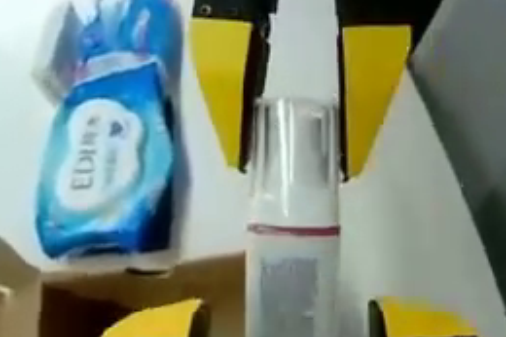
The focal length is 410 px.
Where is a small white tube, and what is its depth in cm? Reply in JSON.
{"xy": [294, 162], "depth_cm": 12.1}
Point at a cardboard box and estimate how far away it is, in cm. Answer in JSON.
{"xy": [26, 328], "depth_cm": 18.8}
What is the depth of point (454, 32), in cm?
33.2
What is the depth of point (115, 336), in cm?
8.2
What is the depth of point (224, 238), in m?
0.300
